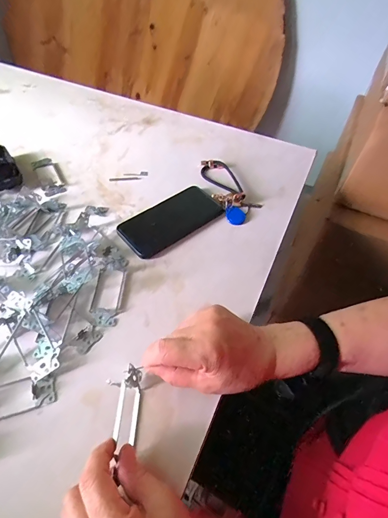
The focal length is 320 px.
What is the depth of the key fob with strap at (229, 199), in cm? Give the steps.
Edge pixels: (200, 163), (247, 216)
Actual size ≈ 12.5 cm
Apparent size = √((247 - 200)² + (216 - 163)²) = 71 px
Depth = focal length · actual size / apparent size = 320 · 12.5 / 71 = 56.3 cm
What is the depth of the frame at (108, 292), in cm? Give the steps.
Edge pixels: (115, 246), (101, 327)
Actual size ≈ 11.3 cm
Apparent size = √((115 - 101)² + (327 - 246)²) = 82 px
Depth = focal length · actual size / apparent size = 320 · 11.3 / 82 = 44.1 cm
